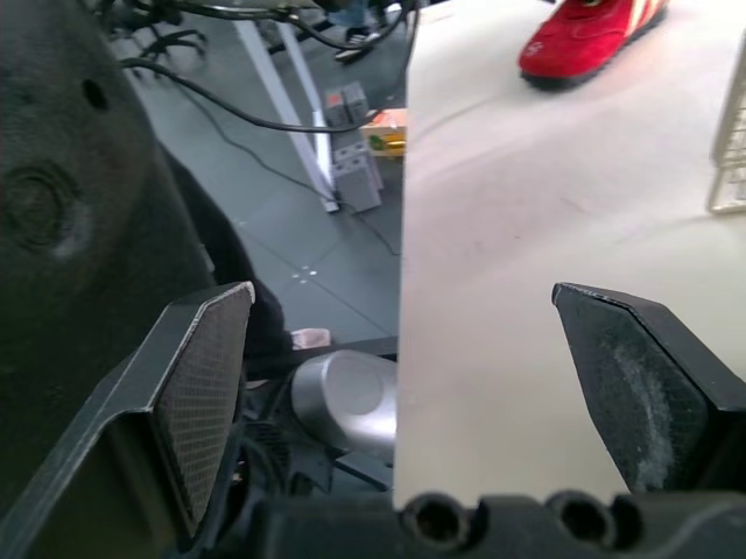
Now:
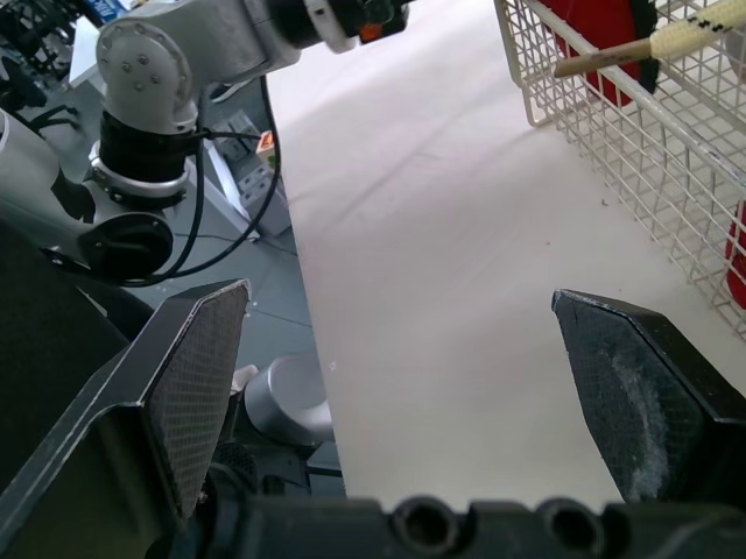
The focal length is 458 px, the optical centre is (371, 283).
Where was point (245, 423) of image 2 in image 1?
[287, 407]
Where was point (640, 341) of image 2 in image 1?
on the gripper
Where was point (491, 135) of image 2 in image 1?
[654, 205]
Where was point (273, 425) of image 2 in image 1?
[314, 419]
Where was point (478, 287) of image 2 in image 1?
hidden
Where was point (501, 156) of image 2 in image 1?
[661, 233]
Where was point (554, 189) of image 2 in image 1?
[720, 292]
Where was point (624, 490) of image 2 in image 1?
on the gripper
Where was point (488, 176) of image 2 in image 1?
[640, 251]
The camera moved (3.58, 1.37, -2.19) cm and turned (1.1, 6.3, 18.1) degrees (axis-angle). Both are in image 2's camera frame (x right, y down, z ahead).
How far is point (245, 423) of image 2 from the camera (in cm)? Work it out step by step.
Same point in image 1: (287, 407)
Lens distortion: small
Corrected for the turn = (287, 407) rotated by (-1.1, -6.3, -18.1) degrees = (280, 448)
Shift in x = 280 - 245 = 35 px
Pixels from centre = 280 - 371 = -91 px
Depth = (focal length * move right - pixels from centre * move ahead) / shift = (458 * 3.58 - (-91) * (-2.19)) / 35 = (1639.64 - 199.29) / 35 = 1440.35 / 35 = 41.2 cm
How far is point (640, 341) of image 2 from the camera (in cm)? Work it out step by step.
Same point in image 1: it moves with the camera, so can't triangulate
Depth by eye ~ 7.2 cm
